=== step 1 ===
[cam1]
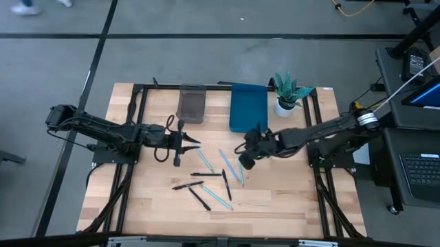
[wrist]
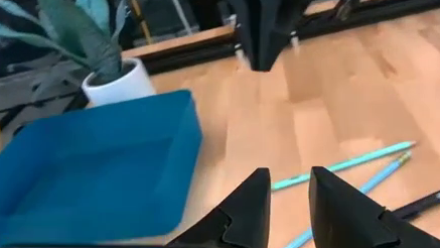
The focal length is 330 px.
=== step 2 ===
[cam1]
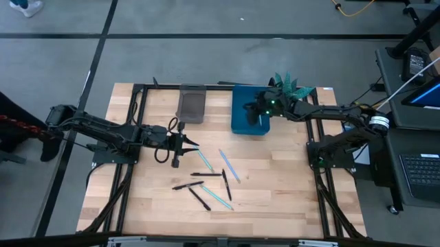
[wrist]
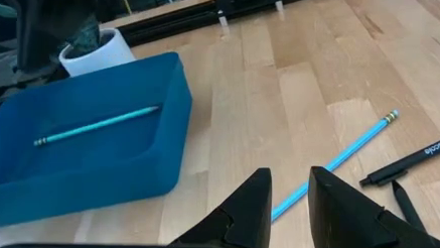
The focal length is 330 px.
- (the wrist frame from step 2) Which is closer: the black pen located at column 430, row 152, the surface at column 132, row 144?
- The black pen located at column 430, row 152
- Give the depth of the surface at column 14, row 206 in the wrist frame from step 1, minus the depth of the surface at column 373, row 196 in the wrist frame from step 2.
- 185mm
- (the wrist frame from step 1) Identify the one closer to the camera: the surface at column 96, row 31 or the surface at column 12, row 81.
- The surface at column 96, row 31
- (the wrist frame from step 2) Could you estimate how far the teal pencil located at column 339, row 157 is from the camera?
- 303mm
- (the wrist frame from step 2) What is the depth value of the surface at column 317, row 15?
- 530mm
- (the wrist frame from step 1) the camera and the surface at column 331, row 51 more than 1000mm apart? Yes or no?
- No
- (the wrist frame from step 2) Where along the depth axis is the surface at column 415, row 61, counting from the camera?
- 373mm
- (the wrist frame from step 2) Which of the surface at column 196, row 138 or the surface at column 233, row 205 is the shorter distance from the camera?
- The surface at column 233, row 205
